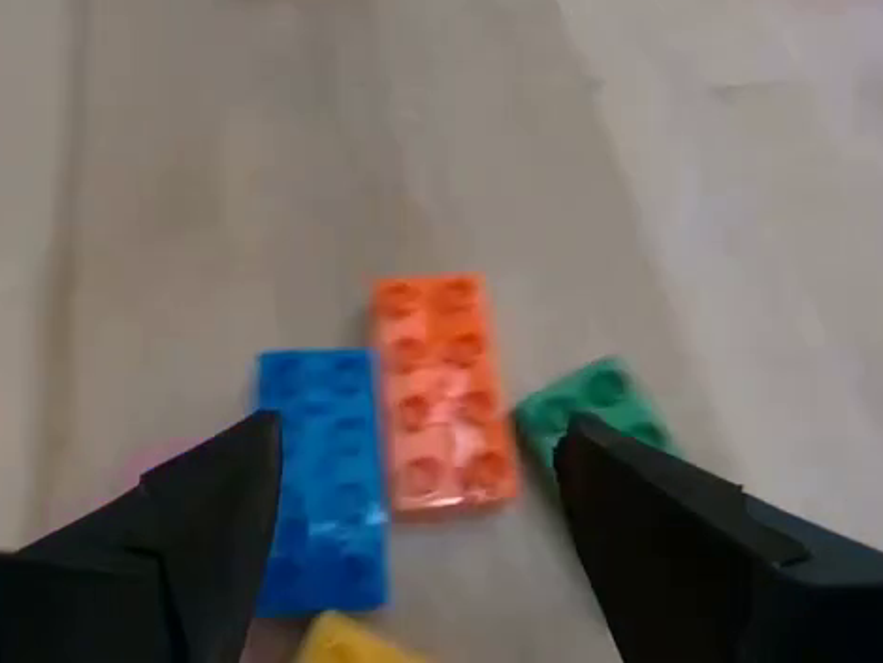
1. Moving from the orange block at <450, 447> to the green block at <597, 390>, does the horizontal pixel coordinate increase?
yes
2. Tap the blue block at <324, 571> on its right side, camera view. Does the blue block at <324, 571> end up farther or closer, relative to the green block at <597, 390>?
farther
